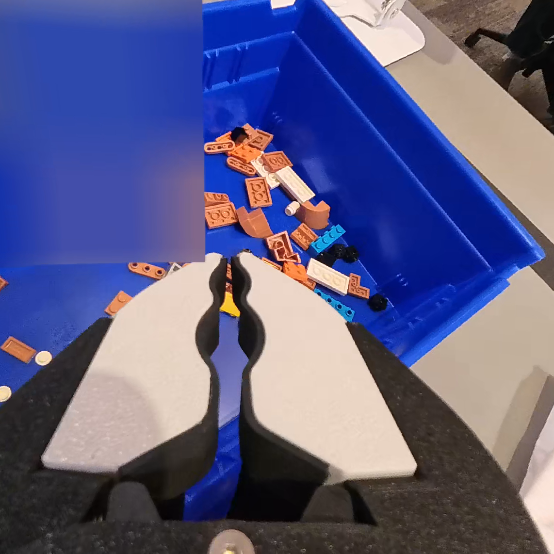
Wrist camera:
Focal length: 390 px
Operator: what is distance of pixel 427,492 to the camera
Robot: About 65 mm
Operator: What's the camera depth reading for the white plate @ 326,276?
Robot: About 278 mm
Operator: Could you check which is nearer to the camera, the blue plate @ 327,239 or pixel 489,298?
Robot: Pixel 489,298
